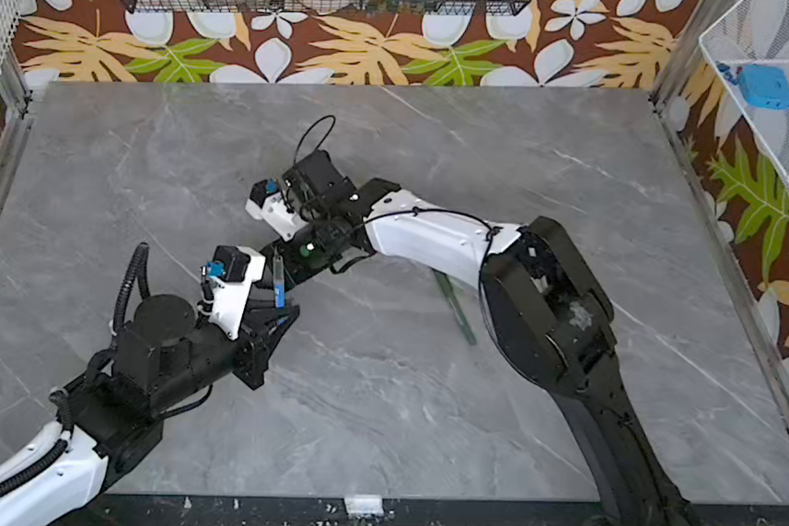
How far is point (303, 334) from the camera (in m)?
0.942
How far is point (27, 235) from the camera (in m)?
1.048
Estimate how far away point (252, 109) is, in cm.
121.2
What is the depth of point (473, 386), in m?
0.890
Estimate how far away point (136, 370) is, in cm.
61.2
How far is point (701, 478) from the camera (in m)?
0.827
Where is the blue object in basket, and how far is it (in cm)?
(763, 84), 87.5 cm
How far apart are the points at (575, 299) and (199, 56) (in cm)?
81.7
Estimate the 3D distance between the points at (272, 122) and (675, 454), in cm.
76.5
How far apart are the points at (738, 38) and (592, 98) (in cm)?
24.7
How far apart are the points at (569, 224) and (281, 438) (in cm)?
55.0
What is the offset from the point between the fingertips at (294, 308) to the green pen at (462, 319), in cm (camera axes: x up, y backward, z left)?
-5.0, -15.8, -23.4
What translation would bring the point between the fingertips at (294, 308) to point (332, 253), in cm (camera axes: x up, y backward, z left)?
5.4, -7.3, -4.8
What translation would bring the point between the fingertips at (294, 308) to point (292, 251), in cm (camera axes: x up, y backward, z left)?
5.3, -10.5, 0.4
